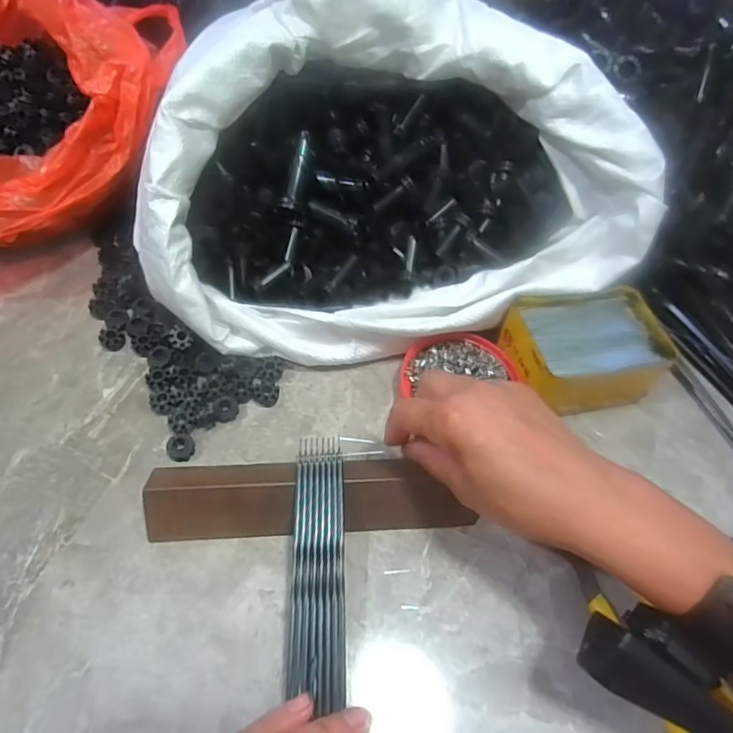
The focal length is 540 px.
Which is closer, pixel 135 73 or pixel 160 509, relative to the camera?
pixel 160 509

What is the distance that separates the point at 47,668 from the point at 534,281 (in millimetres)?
413

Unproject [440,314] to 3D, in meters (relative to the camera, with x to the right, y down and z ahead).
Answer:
(0.057, -0.041, 0.418)

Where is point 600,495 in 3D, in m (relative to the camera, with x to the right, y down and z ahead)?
(0.115, 0.063, 0.275)

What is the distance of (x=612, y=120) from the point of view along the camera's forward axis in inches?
15.20

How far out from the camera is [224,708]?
31.1cm

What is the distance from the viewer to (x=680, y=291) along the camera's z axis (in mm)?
486

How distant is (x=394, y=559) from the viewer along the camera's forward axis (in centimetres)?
36.5

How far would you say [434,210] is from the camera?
0.44 m

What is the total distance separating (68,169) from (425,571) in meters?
0.41

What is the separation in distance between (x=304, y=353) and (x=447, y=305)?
0.383 ft

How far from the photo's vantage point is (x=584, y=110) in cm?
38.6

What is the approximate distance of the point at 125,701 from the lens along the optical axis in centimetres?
30.7

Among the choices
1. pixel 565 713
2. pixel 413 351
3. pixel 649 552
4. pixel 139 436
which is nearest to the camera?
pixel 649 552

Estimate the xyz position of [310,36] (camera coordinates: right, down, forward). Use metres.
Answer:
(-0.041, -0.238, 0.375)

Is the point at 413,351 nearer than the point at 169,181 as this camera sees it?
No

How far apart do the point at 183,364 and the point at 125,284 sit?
0.323ft

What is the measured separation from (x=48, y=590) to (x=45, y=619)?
1.6 cm

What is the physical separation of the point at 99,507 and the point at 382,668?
8.26 inches

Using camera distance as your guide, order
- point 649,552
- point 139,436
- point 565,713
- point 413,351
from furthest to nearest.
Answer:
point 413,351, point 139,436, point 565,713, point 649,552

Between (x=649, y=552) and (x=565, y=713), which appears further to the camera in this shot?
(x=565, y=713)

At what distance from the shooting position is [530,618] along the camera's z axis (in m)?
0.35

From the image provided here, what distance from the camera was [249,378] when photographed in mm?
414
